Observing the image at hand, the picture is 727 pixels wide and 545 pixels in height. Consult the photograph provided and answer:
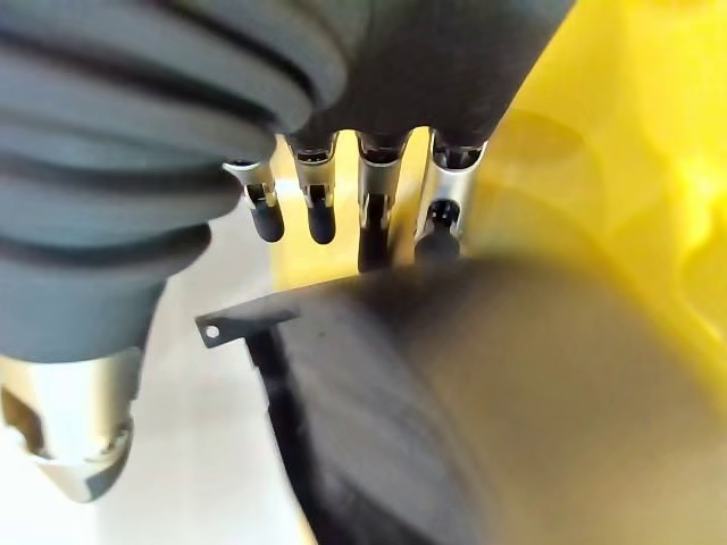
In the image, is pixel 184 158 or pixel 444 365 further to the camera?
pixel 444 365

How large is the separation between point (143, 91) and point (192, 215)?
0.075ft

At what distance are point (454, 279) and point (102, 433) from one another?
142 mm

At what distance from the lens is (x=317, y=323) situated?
15.2cm

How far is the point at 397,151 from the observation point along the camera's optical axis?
0.402ft

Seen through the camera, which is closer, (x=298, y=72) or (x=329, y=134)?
(x=298, y=72)

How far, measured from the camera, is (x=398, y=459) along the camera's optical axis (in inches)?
5.07

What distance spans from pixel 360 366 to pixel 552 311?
0.297 feet

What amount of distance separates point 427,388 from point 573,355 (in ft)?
0.217

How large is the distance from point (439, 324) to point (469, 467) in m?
0.055

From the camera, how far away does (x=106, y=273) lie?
2.58 inches

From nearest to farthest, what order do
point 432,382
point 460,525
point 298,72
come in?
point 298,72 < point 460,525 < point 432,382

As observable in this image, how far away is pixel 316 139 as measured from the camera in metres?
0.103

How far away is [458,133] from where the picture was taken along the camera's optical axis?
0.307 ft

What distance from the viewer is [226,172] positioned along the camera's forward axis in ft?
0.236

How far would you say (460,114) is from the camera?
0.086 metres

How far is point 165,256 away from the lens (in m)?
0.071

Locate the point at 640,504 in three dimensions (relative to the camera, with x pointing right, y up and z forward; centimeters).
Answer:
(10.3, -7.5, 12.5)

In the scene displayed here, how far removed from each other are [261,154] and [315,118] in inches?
1.01

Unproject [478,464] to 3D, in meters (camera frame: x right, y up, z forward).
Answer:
(0.047, -0.062, 0.128)

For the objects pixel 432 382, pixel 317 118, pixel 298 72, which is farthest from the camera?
pixel 432 382

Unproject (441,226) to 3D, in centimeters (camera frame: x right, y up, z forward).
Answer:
(3.6, 2.4, 13.8)

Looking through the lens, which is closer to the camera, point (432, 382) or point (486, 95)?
point (486, 95)
